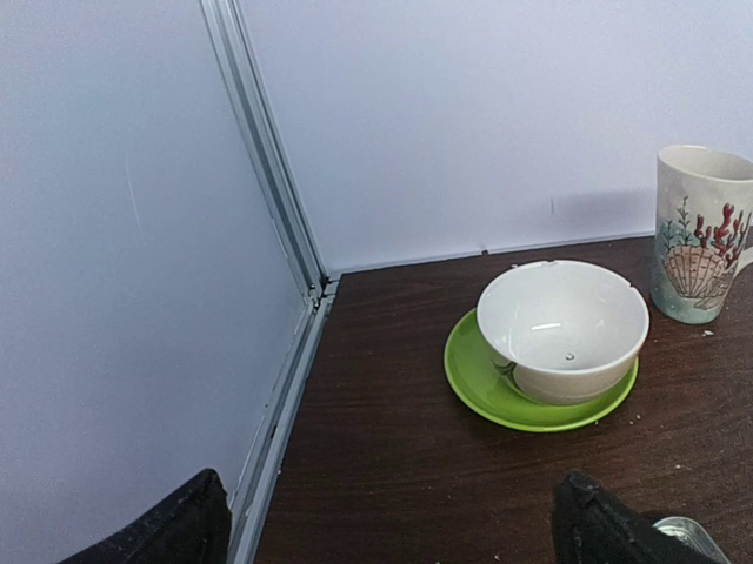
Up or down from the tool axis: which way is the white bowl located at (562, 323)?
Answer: Down
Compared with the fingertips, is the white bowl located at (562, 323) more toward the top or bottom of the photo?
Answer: Top
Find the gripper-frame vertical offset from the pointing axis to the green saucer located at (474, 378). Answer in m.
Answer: Down 0.090m
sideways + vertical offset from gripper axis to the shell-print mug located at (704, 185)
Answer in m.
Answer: Right 0.223m; up 0.070m
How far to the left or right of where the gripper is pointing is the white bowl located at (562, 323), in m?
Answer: Right 0.137m
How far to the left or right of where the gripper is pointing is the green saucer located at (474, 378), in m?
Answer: Right 0.064m
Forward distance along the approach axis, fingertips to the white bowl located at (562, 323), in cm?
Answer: 19.4cm
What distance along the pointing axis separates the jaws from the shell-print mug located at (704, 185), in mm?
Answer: 164mm
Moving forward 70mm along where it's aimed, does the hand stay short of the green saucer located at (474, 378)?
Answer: Yes
